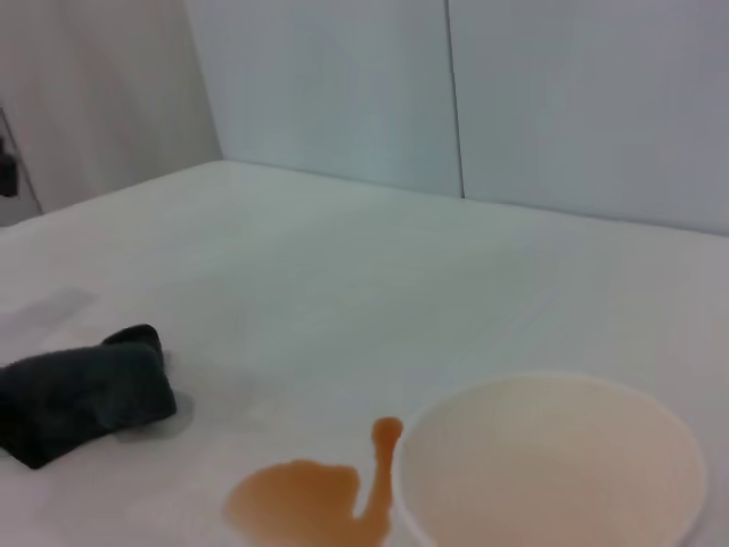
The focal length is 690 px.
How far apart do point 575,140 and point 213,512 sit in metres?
0.354

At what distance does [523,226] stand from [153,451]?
312mm

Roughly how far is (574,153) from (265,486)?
33.3cm

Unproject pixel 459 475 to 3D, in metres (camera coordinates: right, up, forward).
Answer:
(0.035, -0.079, 0.274)

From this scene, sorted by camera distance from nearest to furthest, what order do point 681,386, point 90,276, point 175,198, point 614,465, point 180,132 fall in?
point 614,465 → point 681,386 → point 90,276 → point 175,198 → point 180,132

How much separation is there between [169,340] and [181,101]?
826mm

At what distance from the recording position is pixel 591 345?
0.350m

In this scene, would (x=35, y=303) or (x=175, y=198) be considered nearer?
(x=35, y=303)

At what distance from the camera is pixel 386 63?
598 mm

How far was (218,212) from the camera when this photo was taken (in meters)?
0.665

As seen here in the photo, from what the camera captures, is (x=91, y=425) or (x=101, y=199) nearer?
(x=91, y=425)

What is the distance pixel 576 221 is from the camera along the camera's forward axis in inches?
19.87

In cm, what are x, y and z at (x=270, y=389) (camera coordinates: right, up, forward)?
(-5.2, -5.9, 35.5)

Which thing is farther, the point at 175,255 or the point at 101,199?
the point at 101,199

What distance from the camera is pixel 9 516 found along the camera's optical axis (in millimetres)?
294

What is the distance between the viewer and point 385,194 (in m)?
0.637

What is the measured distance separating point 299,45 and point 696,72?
0.382 meters

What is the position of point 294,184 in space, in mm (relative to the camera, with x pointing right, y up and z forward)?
(-80, 95, 713)

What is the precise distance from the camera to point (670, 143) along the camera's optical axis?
0.445 meters

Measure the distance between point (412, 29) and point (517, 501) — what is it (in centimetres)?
41.9

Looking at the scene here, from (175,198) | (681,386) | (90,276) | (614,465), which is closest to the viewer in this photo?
(614,465)

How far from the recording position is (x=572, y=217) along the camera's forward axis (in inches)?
20.28

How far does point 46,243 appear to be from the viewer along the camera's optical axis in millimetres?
653
